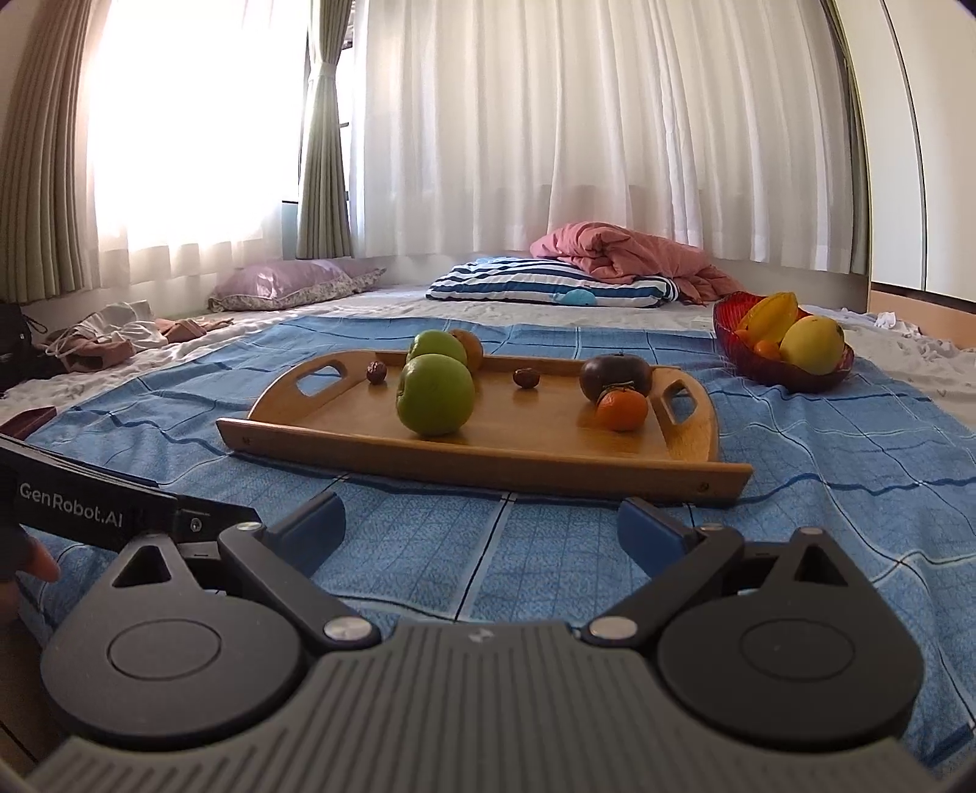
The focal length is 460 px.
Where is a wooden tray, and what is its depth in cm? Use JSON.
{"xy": [320, 433], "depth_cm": 29.5}
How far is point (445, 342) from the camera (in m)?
0.424
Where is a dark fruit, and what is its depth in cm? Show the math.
Position in the image: (601, 373)
Endpoints: (579, 382), (651, 371)
Size in the image = sqrt((651 - 579)^2 + (382 - 371)^2) = 73 px
Real size ≈ 6.3 cm
Depth = focal length * real size / size in the image = 460 * 6.3 / 73 = 39.7 cm
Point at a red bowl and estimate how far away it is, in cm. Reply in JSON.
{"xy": [730, 309], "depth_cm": 59.4}
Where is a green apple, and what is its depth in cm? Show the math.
Position in the image: (435, 392)
Endpoints: (398, 389), (474, 402)
Size in the image = sqrt((474 - 398)^2 + (402 - 389)^2) = 77 px
Real size ≈ 5.5 cm
Depth = focal length * real size / size in the image = 460 * 5.5 / 77 = 32.9 cm
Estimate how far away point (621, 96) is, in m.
1.485
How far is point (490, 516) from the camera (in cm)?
24.5
